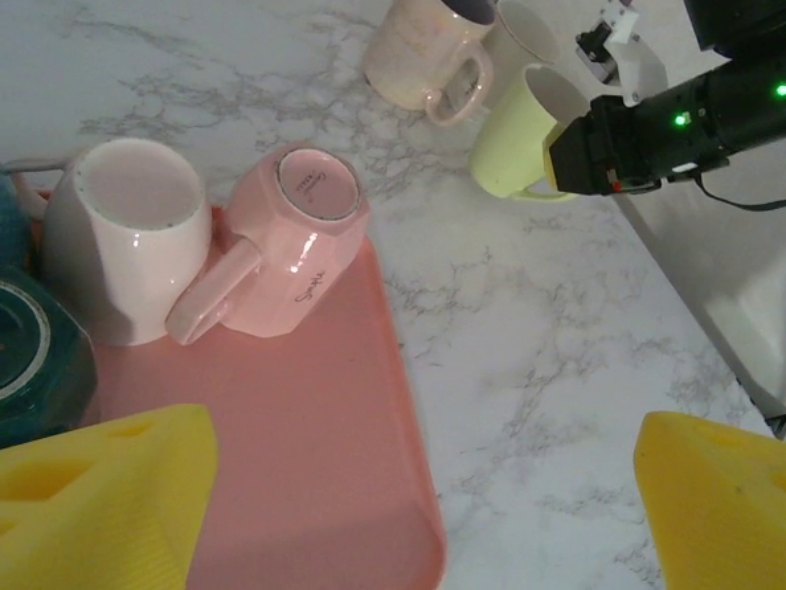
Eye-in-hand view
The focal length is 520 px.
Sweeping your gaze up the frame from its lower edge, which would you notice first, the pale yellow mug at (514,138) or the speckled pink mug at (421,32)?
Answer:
The pale yellow mug.
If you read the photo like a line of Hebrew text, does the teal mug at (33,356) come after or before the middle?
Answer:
After.
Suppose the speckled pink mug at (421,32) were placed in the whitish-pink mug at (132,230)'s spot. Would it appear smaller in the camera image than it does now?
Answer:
No.
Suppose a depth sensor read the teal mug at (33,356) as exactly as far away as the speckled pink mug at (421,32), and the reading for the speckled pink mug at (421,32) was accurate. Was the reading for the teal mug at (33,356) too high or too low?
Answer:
Too high.
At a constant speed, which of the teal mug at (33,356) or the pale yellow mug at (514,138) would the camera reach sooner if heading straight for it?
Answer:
The teal mug.
